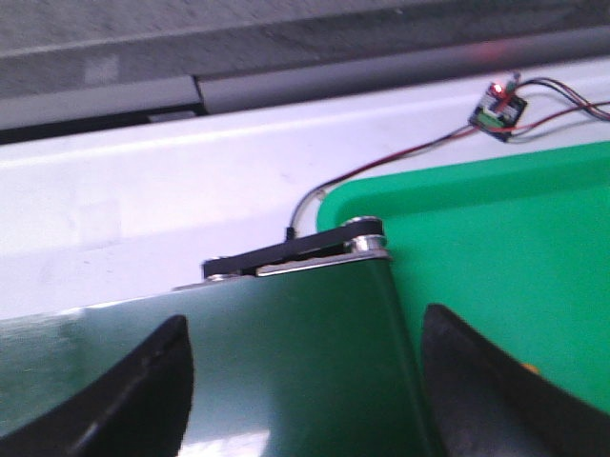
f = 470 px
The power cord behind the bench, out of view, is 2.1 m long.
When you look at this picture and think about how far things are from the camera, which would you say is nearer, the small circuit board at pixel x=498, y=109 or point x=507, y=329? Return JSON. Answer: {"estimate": "point x=507, y=329"}
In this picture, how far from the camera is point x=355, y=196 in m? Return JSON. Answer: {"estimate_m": 0.338}
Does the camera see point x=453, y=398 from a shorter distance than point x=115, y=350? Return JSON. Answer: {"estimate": true}
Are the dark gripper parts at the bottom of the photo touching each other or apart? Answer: Apart, with a gap between
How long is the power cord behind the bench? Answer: The power cord behind the bench is 2.1 m long.
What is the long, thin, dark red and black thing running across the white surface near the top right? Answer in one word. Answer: Wire
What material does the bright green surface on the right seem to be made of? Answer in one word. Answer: Plastic
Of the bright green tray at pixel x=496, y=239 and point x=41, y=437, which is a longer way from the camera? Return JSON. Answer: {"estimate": "bright green tray at pixel x=496, y=239"}
